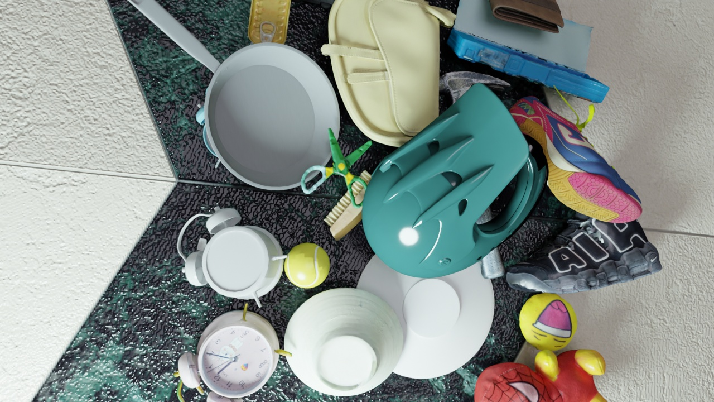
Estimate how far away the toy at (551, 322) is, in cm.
81.9
